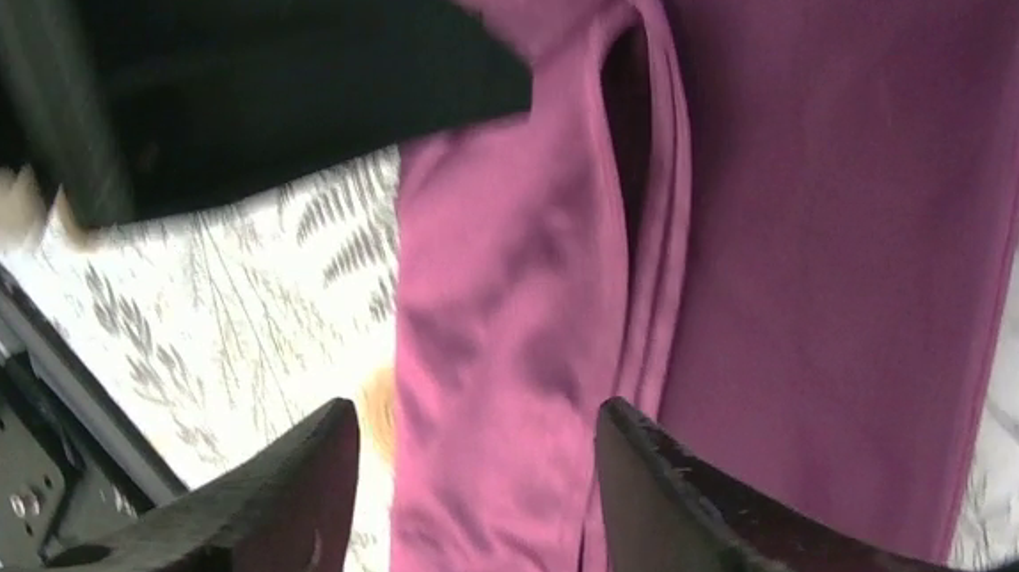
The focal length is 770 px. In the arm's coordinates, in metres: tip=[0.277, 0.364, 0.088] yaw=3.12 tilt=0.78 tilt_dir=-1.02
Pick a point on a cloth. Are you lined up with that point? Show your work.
Cloth: pixel (819, 164)
Going straight down, the gripper lands at: (610, 326)
Gap right in the image ≈ 0.051 m
Gap up in the image ≈ 0.045 m
Image right, in the arm's axes = (cos(yaw), sin(yaw)) = (cos(3.12), sin(3.12)) = (-1.000, 0.022)
Image up, in the arm's axes = (-sin(yaw), cos(yaw)) = (-0.022, -1.000)
Move = gap right · image right + gap up · image up = 0.051 · (-1.000, 0.022) + 0.045 · (-0.022, -1.000) = (-0.052, -0.044) m
Target = tip + move = (0.277, 0.364) + (-0.052, -0.044) = (0.225, 0.320) m
Length of the move = √((-0.052)² + (-0.044)²) = 0.068 m
Lined up (within 0.02 m)? 0.068 ≥ 0.02, so no
